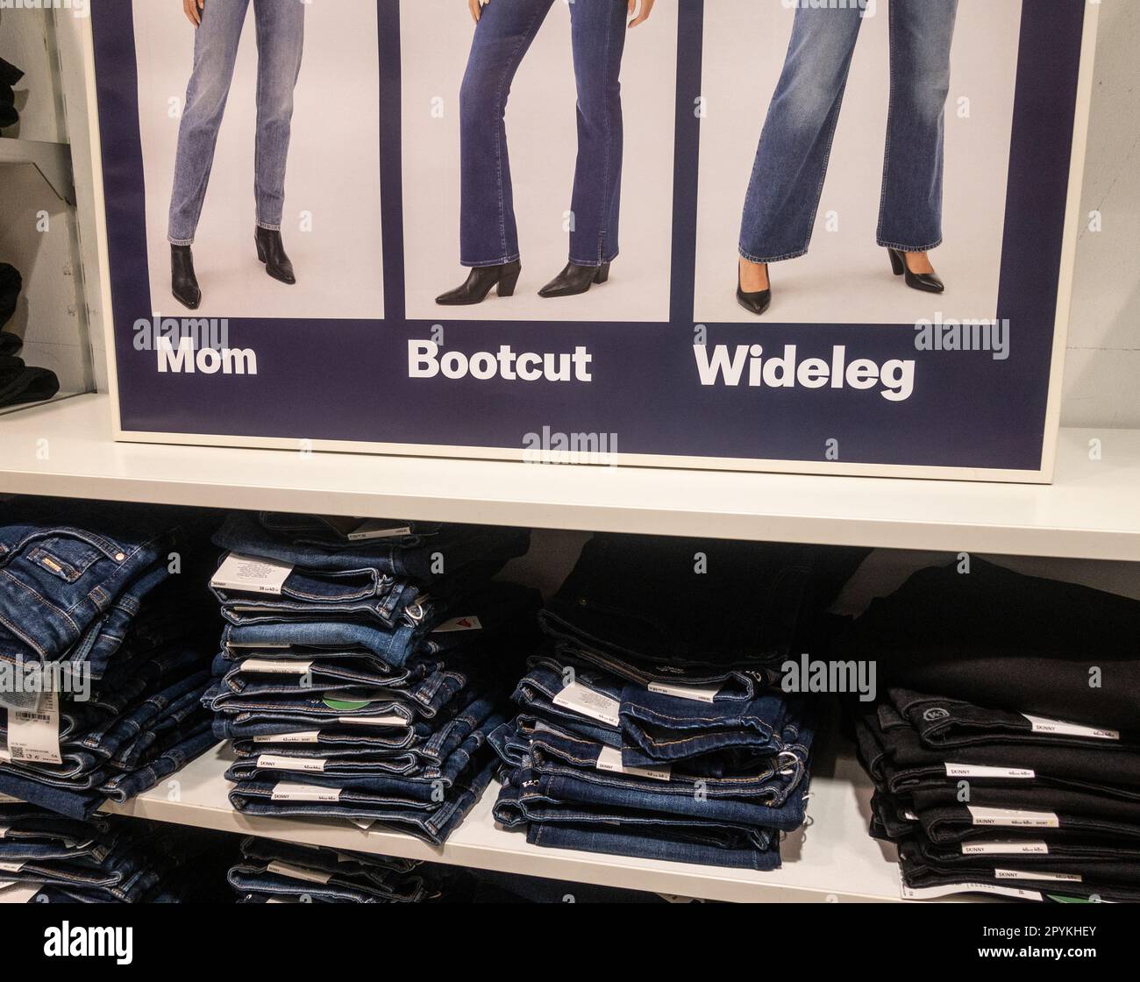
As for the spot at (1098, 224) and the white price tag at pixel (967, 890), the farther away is the spot at (1098, 224).
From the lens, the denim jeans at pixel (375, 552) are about 1.25 m away.
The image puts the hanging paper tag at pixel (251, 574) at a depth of 1.28 m.
